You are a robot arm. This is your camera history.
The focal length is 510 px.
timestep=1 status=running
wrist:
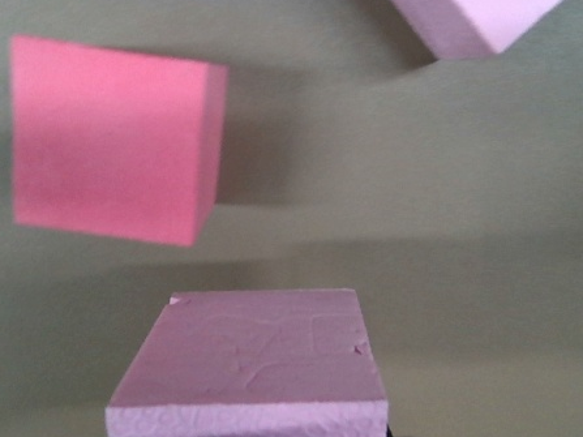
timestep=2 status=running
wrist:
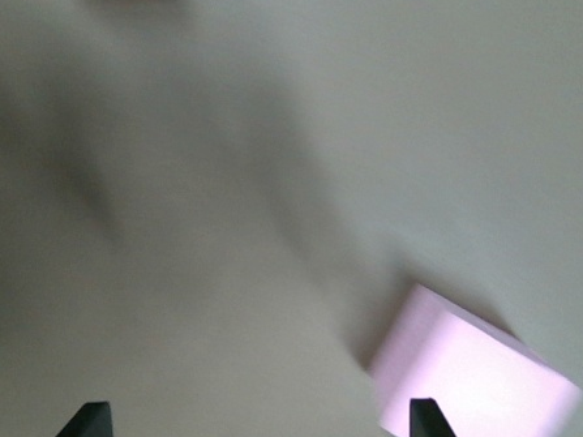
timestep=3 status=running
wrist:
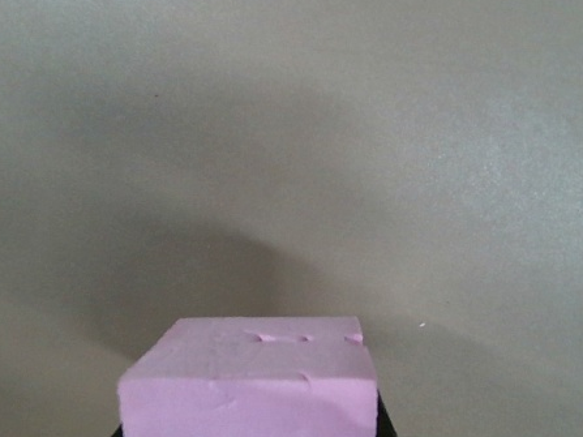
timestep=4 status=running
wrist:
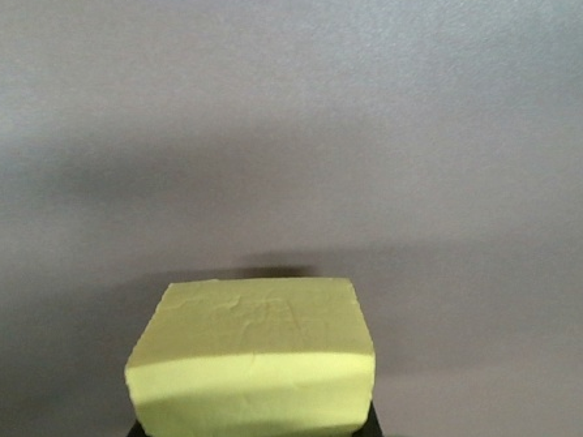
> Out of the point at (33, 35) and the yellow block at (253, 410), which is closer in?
The yellow block at (253, 410)
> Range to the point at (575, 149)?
8 in
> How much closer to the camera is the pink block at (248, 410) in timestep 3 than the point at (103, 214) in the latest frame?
3 in
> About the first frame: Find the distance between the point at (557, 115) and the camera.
8 in
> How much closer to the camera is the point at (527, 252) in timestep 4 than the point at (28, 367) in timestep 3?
2 in
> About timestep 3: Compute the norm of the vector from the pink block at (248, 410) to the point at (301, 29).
6 in
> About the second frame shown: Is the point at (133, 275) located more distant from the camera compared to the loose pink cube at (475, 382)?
Yes
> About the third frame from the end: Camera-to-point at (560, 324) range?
10 in
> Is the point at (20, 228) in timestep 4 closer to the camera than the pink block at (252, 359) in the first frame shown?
No
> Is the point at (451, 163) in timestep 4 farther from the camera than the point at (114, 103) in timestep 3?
No
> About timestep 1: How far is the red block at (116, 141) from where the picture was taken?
6 in
